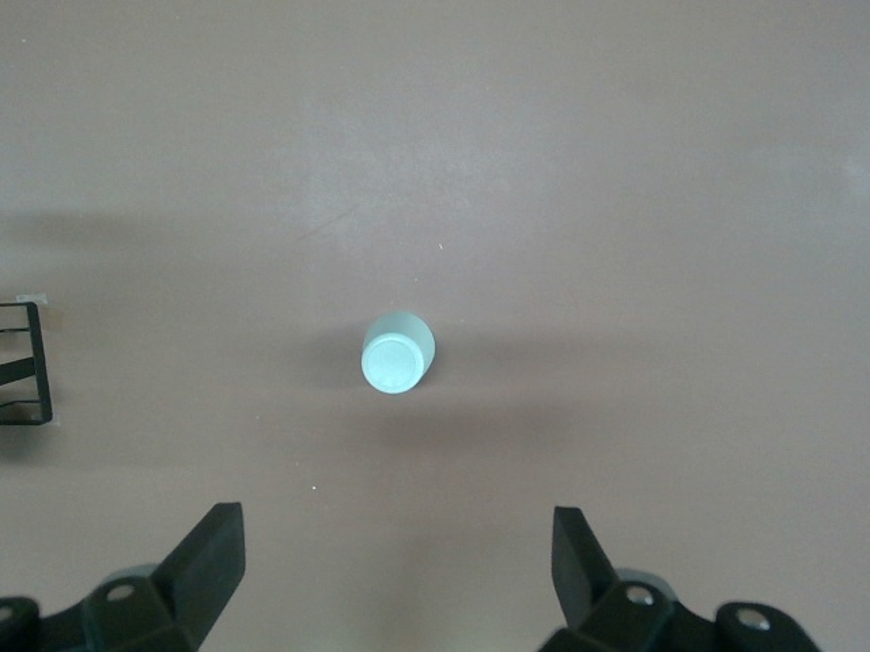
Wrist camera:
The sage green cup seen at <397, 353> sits 312mm from the gripper's fingertips.
